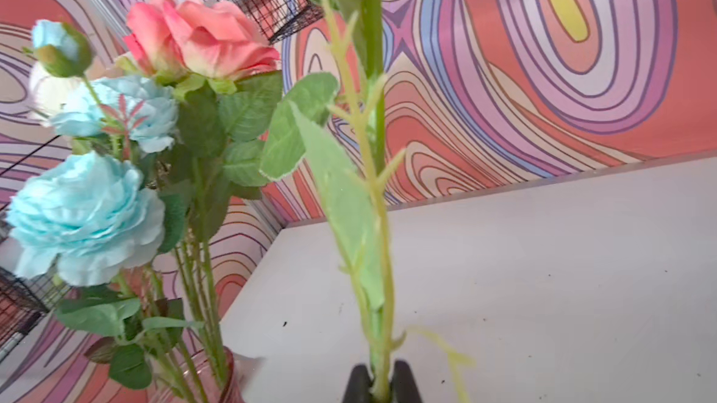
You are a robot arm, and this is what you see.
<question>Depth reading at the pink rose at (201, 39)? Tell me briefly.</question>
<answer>28 cm from the camera.</answer>
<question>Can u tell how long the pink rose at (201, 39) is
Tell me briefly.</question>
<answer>Estimated 10 cm.</answer>
